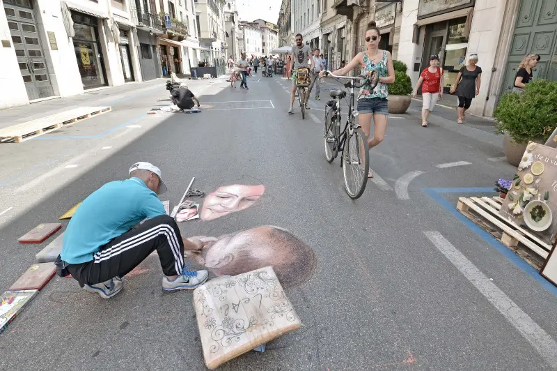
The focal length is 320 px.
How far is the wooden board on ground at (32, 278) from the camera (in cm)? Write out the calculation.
Endpoints: (9, 290), (55, 265)
Actual size ≈ 43.2 cm
Size in pixels = √((55 - 9)² + (290 - 265)²) = 52 px
Depth = focal length · actual size / size in pixels = 320 · 43.2 / 52 = 265.8 cm
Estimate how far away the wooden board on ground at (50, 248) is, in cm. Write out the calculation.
Endpoints: (35, 258), (64, 234)
Actual size ≈ 34.3 cm
Size in pixels = √((64 - 35)² + (258 - 234)²) = 38 px
Depth = focal length · actual size / size in pixels = 320 · 34.3 / 38 = 288.8 cm
